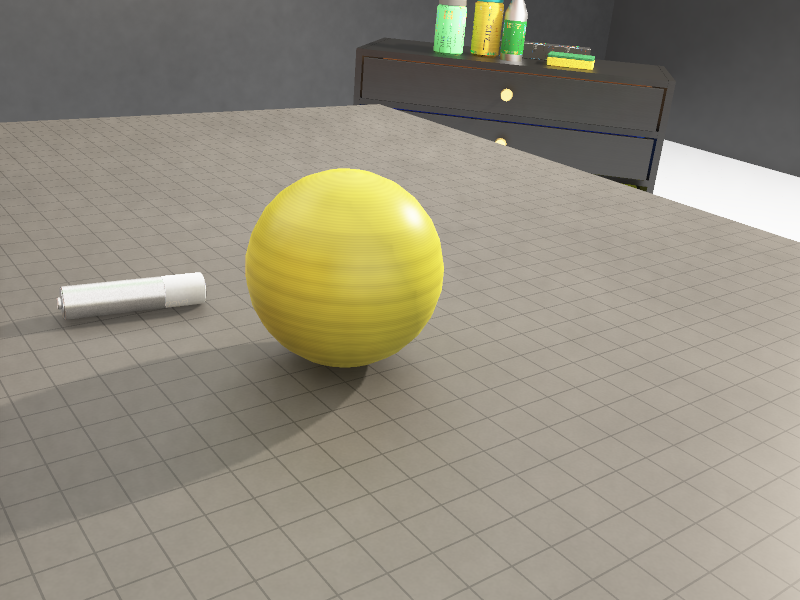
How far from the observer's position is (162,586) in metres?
0.16

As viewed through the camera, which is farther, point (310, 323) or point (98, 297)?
point (98, 297)

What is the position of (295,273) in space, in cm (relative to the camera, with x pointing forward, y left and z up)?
(21.2, 2.7, 0.7)

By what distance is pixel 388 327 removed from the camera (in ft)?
0.72

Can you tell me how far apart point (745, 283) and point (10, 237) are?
0.29 metres

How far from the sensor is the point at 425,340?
0.864 ft

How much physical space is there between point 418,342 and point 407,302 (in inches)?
1.80

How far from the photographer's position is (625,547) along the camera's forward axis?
0.581ft

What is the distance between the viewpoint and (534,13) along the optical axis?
160.76 inches

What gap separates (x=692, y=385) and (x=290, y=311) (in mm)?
124

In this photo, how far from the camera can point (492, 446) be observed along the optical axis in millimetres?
210

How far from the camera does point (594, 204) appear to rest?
42.8 centimetres

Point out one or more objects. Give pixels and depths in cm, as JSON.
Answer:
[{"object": "battery", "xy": [131, 295], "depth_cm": 26.0}]

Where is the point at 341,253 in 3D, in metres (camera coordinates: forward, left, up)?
(0.210, 0.015, 0.012)

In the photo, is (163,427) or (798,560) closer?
(798,560)

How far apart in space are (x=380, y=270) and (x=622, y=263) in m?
0.17

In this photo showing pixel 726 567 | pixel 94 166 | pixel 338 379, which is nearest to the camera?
pixel 726 567

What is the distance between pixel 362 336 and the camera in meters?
0.22
